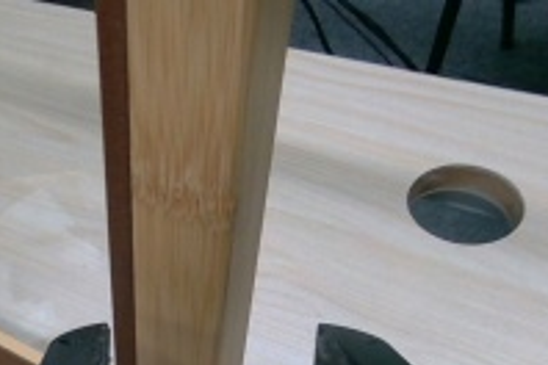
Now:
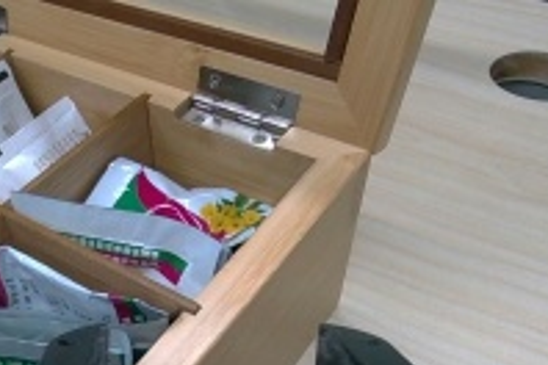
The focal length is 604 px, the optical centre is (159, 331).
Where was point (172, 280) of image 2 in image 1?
out of view
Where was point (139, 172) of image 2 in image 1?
out of view
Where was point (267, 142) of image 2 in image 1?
out of view
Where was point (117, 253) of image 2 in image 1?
out of view
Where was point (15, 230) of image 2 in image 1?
out of view
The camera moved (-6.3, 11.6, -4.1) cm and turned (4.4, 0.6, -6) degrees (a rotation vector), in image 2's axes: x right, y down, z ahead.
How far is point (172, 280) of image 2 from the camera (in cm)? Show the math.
Match in image 1: out of view, so can't triangulate
Depth by eye: about 17.0 cm
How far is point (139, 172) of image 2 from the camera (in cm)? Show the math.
Match in image 1: out of view, so can't triangulate
Depth by eye: about 20.3 cm
